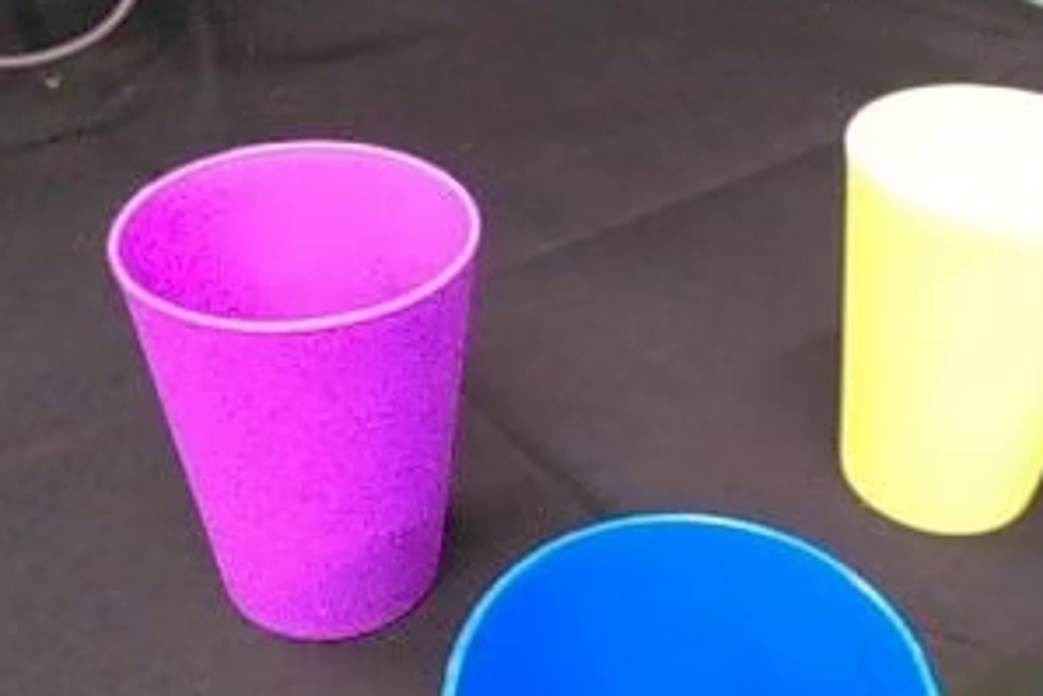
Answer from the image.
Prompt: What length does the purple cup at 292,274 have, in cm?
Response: 9.4 cm

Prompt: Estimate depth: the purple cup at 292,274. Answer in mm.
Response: 277 mm

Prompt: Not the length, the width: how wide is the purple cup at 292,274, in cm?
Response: 5.4 cm

